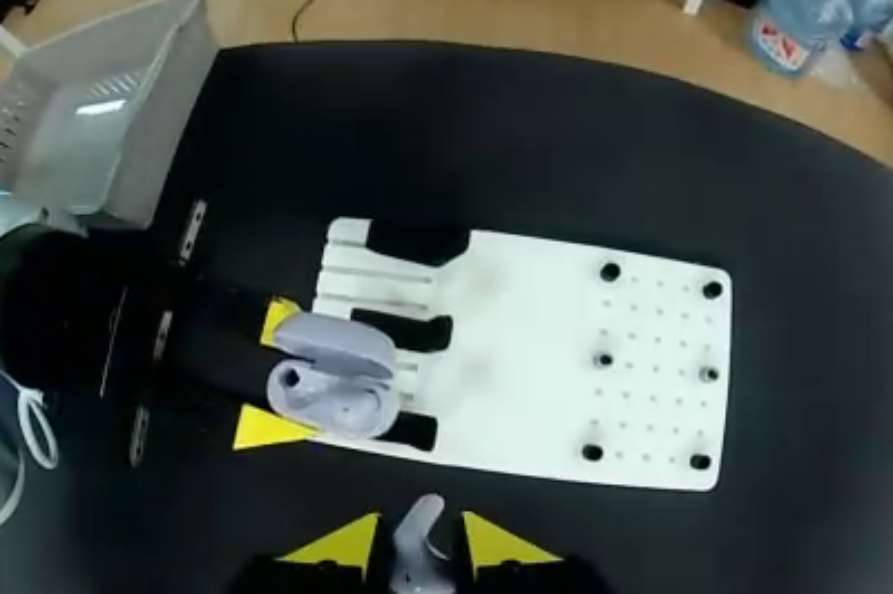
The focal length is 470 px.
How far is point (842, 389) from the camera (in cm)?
28.0
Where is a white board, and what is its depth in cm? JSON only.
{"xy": [581, 376], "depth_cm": 29.8}
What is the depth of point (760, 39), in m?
1.042
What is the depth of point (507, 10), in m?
1.216
